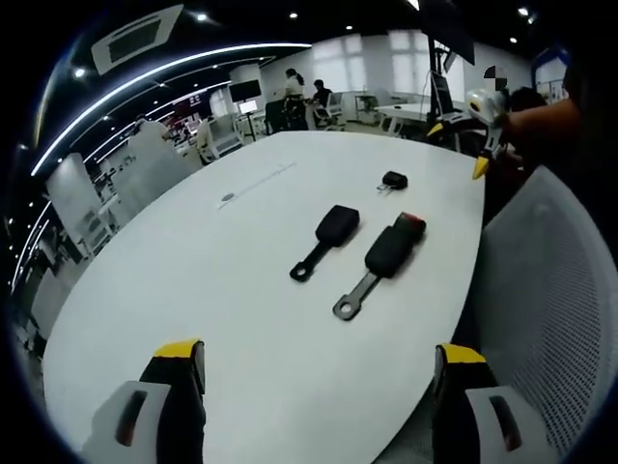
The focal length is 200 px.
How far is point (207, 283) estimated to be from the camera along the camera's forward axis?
0.314 metres

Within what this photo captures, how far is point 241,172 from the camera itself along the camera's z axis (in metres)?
0.661

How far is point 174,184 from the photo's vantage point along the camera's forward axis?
84.3 centimetres

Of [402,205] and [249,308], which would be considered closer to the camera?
[249,308]

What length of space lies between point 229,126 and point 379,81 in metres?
2.836

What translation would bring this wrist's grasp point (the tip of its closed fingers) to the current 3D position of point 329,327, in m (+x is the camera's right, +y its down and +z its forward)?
(0.012, 0.042, 0.117)

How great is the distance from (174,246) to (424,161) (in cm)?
72.7

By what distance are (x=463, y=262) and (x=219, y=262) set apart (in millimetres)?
418

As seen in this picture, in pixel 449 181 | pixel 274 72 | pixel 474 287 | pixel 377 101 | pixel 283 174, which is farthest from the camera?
pixel 274 72

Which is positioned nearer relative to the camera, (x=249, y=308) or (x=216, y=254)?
(x=249, y=308)

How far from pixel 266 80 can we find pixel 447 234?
5.834 metres

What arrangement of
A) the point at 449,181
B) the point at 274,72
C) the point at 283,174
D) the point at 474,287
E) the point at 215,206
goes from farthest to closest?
the point at 274,72, the point at 283,174, the point at 215,206, the point at 449,181, the point at 474,287

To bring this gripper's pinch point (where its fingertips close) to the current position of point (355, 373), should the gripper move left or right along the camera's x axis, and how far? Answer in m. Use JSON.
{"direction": "right", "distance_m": 0.039}

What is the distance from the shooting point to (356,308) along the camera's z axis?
24.0 cm

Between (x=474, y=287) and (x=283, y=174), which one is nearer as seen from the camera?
(x=474, y=287)

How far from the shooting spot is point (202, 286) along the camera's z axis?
0.311 metres

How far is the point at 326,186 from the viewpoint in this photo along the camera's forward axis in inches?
18.71

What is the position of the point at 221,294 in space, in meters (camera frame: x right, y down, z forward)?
(-0.152, 0.080, 0.294)

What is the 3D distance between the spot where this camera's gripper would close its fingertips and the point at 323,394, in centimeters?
11.7

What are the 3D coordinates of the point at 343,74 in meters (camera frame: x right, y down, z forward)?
(0.543, -3.475, 3.103)

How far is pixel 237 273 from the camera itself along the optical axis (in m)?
0.321

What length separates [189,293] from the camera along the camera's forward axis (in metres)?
0.304

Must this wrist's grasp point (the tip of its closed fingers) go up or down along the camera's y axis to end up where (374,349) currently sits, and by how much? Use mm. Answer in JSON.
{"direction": "down", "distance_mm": 60}

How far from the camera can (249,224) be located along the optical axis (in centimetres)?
41.5

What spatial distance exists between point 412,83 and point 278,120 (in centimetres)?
248.1

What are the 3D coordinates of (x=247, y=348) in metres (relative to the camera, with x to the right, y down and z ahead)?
(-0.088, 0.132, 0.225)

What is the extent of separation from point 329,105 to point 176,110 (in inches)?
153.61
